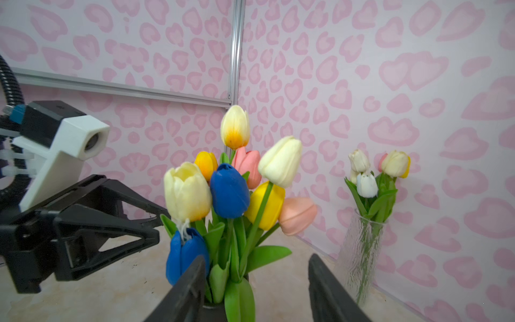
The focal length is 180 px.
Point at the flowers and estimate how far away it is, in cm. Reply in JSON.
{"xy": [228, 191], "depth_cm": 14.2}
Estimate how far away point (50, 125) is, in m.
0.141
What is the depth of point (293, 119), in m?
0.624
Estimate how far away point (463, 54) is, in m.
0.354
